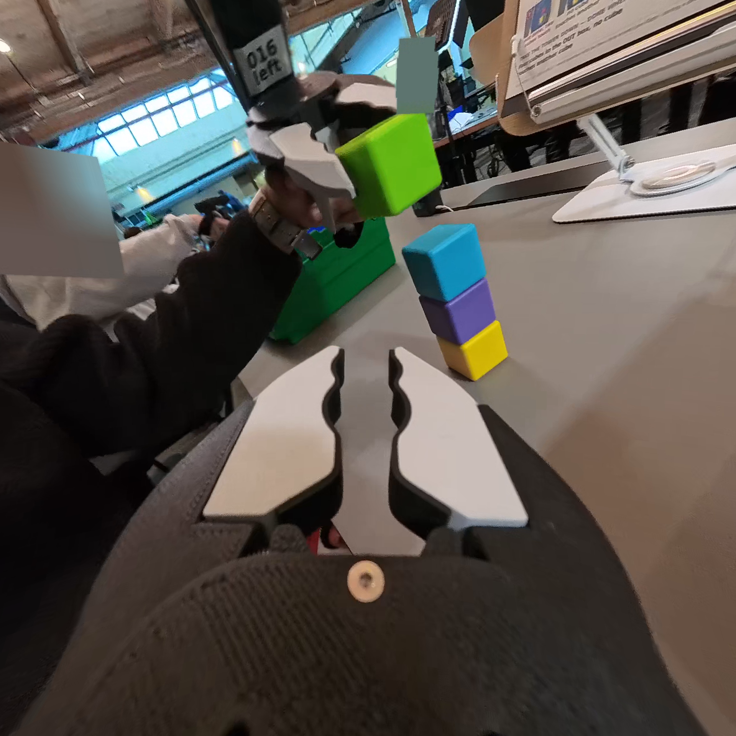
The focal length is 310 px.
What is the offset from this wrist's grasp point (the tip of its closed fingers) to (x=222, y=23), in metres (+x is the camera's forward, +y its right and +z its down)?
(0.052, -0.093, -0.213)

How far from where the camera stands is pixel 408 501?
0.07 m

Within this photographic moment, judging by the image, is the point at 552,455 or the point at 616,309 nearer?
the point at 552,455

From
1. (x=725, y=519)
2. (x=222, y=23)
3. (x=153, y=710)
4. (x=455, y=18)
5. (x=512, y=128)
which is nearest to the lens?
(x=153, y=710)

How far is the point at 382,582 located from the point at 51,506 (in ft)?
0.96

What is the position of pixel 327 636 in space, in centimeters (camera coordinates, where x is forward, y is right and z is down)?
(4.4, -0.6, 3.9)

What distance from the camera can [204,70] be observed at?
4951mm

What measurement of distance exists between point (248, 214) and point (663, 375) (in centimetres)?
37.3

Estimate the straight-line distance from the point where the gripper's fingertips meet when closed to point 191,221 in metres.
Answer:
0.84

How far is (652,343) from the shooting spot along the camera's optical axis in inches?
8.97

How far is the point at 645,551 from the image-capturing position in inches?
5.77

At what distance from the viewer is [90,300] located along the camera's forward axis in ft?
2.16

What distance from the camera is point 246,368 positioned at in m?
0.53

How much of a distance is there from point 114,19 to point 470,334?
6720 millimetres

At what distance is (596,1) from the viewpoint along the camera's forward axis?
11.61 inches

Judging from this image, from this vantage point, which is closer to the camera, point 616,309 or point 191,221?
point 616,309

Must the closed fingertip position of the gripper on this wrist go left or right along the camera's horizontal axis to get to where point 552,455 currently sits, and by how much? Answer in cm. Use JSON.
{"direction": "right", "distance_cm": 11.9}

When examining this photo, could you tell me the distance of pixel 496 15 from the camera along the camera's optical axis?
152.8 centimetres

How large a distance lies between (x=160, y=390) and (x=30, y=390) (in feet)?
0.31

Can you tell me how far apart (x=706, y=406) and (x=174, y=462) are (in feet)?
2.22

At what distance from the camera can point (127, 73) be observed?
4479 millimetres

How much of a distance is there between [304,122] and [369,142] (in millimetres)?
87

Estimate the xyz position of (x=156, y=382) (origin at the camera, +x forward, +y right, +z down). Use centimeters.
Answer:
(32.8, -22.5, 1.6)

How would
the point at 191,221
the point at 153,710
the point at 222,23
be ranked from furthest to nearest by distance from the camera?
the point at 191,221 > the point at 222,23 > the point at 153,710

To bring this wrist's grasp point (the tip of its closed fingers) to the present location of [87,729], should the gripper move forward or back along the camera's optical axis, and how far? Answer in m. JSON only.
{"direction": "back", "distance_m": 0.109}

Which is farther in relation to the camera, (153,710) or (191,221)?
(191,221)

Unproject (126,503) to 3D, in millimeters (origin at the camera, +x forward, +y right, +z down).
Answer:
(284, -222, 125)
